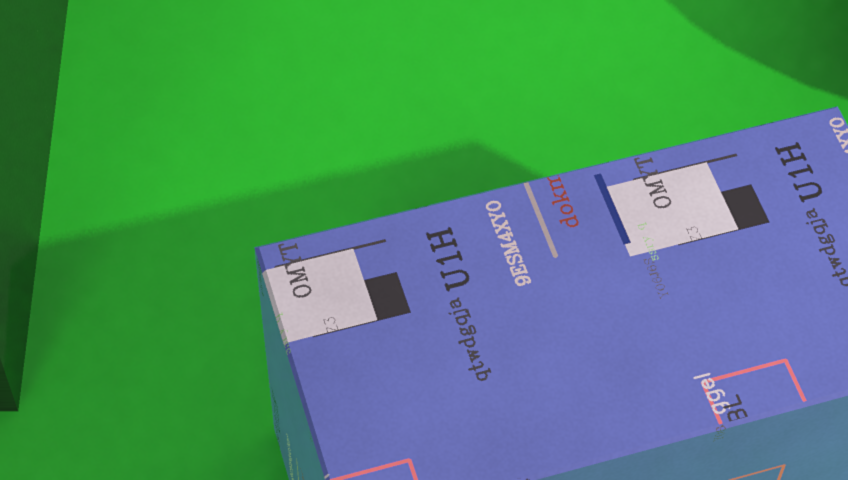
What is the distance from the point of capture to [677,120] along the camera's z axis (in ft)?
1.588

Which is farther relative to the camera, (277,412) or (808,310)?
(277,412)

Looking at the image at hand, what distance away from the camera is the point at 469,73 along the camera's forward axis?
49.2 cm

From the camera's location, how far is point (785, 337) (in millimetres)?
360

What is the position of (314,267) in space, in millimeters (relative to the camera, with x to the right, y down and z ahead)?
(-21, 5, 367)

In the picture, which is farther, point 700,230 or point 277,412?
point 277,412

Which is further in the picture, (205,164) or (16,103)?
(205,164)

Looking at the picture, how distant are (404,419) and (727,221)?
0.077 metres

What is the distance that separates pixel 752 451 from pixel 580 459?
38 mm

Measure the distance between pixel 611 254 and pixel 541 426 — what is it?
40 mm

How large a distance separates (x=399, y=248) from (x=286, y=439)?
0.060 m

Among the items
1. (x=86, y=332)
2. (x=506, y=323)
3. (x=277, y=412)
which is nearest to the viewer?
(x=506, y=323)

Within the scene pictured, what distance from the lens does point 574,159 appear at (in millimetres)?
477

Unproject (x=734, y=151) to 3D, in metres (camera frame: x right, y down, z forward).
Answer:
(0.062, -0.018, 0.384)

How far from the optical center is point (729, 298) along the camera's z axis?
365 millimetres

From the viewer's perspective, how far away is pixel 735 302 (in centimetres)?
36.4

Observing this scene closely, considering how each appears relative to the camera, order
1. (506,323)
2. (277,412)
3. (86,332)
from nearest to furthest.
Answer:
(506,323) < (277,412) < (86,332)

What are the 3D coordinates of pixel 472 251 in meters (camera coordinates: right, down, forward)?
(0.009, 0.002, 0.370)

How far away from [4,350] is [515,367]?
0.127 meters

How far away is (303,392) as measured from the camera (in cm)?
35.2

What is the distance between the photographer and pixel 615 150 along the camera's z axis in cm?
47.9

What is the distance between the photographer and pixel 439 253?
37.0 centimetres
